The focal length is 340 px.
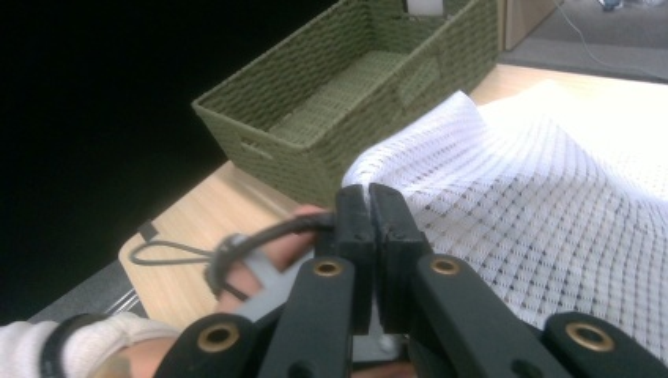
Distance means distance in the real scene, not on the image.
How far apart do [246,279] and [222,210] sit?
1.148 ft

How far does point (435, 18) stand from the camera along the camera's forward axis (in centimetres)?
55.8

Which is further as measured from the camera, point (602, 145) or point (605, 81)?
point (605, 81)

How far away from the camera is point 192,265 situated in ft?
1.43

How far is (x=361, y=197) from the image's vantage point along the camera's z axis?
0.10 meters

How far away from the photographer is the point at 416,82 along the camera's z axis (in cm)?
41.3

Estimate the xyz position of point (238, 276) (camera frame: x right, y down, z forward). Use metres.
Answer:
(-0.046, 0.043, 0.166)

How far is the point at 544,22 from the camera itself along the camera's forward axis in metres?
1.93

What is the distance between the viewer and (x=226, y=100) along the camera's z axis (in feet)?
1.70

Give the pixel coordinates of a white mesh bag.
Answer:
[552, 219]

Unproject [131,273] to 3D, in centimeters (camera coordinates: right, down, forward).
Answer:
(-27.3, 11.4, 46.1)

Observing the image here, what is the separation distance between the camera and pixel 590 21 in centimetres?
181.0

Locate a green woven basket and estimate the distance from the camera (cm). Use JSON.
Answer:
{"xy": [315, 158], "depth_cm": 34.4}

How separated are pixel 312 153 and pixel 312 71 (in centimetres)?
32.3

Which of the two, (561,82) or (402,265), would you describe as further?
(561,82)

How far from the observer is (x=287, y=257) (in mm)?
162

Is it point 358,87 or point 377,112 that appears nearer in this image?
point 377,112

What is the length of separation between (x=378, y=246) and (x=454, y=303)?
28 millimetres
